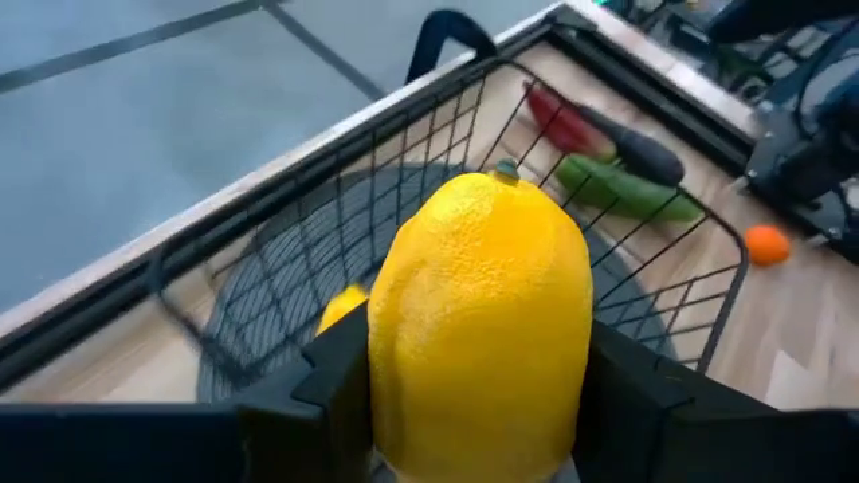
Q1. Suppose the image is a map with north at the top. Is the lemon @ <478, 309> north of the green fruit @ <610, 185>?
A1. no

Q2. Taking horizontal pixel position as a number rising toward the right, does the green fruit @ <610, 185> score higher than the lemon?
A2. yes

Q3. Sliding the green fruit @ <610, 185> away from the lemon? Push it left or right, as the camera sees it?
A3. right

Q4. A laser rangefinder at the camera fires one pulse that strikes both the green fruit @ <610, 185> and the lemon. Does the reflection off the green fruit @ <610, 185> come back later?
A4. yes

